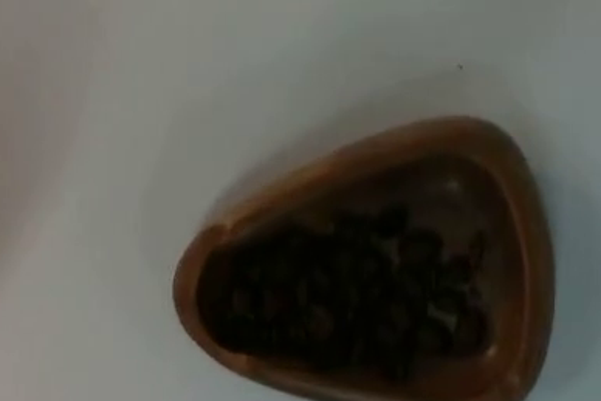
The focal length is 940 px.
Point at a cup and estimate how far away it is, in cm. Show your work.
Location: (527, 268)
Endpoints: (175, 270), (553, 270)
Size in pixels = 553 - 175 = 378 px
True size: about 9.5 cm
Depth = focal length * true size / size in pixels = 940 * 9.5 / 378 = 23.6 cm
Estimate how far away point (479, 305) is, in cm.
24.5
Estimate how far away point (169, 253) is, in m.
0.25
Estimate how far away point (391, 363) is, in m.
0.24
